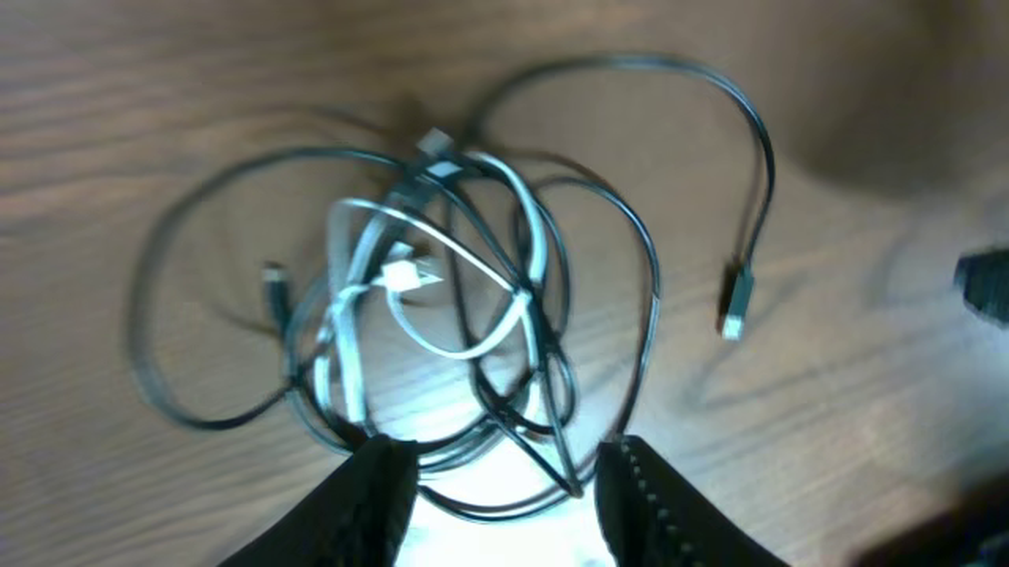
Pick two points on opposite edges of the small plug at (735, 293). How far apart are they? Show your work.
Actual span ≈ 4.6 cm
Edge pixels: (728, 339), (741, 265)
Span in the image = √((741 − 728)² + (339 − 265)²) = 75 px
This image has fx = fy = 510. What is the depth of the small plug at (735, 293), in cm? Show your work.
Distance from the camera = focal length × actual span ÷ span in the image = 510 × 4.6 ÷ 75 = 31.3 cm
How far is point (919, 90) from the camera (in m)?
0.322
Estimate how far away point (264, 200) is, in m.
0.270
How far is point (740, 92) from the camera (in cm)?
30.4
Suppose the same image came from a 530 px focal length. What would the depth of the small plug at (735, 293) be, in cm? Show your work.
Distance from the camera = focal length × actual span ÷ span in the image = 530 × 4.6 ÷ 75 = 32.5 cm
